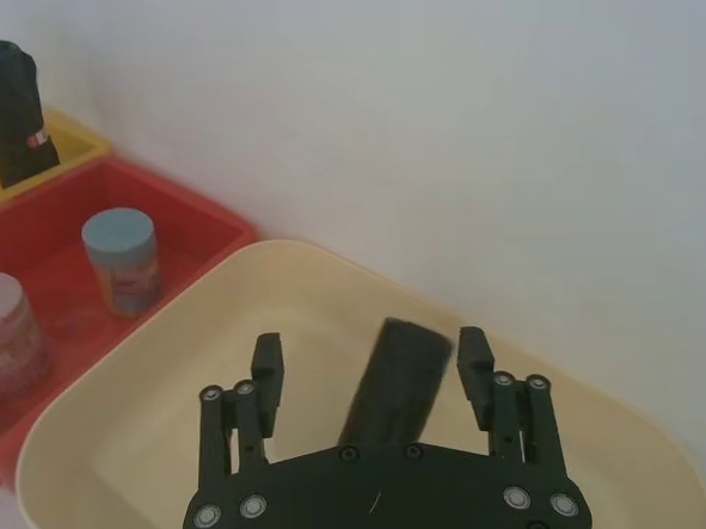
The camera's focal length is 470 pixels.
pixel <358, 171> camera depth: 32.8 centimetres
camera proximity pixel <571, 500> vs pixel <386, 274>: pixel <571, 500>
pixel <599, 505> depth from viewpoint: 32.9 centimetres
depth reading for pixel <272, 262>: 37.9 centimetres
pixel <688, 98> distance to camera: 20.7 centimetres
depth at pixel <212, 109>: 36.4 centimetres
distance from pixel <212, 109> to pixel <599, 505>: 40.8 centimetres
